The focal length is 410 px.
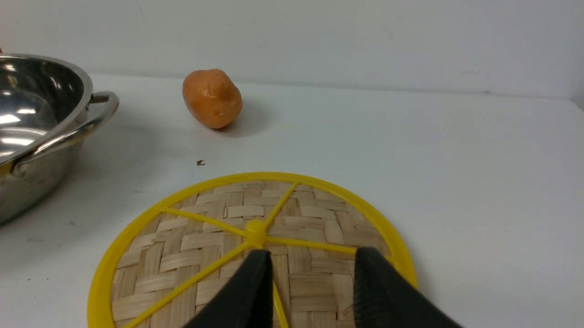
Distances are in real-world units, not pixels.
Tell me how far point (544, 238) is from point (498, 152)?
0.133m

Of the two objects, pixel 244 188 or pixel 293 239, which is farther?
pixel 244 188

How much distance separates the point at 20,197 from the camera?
33.4cm

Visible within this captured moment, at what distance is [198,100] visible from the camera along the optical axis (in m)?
0.452

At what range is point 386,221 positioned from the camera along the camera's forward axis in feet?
1.114

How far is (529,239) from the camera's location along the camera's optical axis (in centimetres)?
34.5

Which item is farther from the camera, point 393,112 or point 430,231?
point 393,112

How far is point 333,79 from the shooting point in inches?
23.25

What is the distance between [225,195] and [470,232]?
0.687 feet

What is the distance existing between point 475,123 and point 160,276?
0.404 m

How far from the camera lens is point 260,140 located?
0.470 m

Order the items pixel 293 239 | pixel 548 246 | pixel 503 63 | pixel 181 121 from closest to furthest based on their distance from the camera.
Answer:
pixel 293 239 → pixel 548 246 → pixel 181 121 → pixel 503 63

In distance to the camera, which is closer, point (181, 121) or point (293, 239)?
point (293, 239)

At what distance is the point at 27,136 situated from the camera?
459mm

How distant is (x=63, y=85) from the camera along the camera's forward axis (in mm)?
445

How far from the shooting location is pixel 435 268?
12.51 inches

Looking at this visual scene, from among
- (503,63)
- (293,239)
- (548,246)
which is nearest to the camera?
(293,239)

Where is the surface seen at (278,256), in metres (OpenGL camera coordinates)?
(-0.015, -0.058, -0.284)

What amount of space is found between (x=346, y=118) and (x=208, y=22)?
0.765ft

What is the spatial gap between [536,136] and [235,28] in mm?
403

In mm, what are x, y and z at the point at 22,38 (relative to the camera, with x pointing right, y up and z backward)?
(-414, 198, -616)

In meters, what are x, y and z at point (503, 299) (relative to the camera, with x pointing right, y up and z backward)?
(0.144, -0.091, -0.296)

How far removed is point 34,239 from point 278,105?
31.1 centimetres
